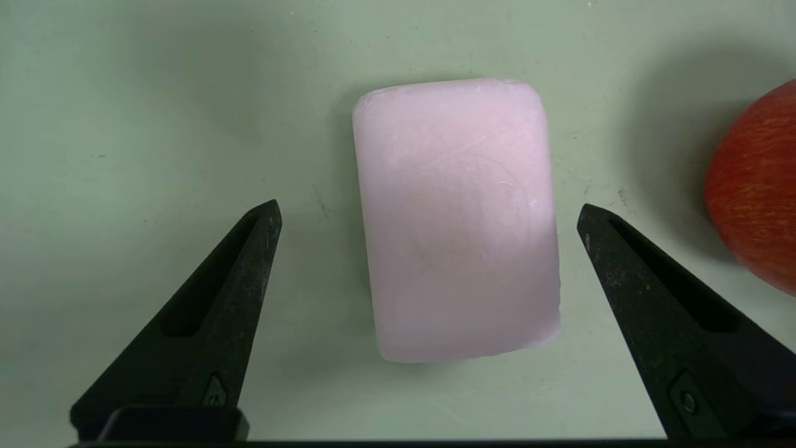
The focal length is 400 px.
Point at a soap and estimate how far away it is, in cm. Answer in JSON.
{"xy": [451, 134], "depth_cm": 12.0}
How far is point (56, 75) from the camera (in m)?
0.141
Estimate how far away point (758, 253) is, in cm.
11.9
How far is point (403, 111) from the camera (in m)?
0.119
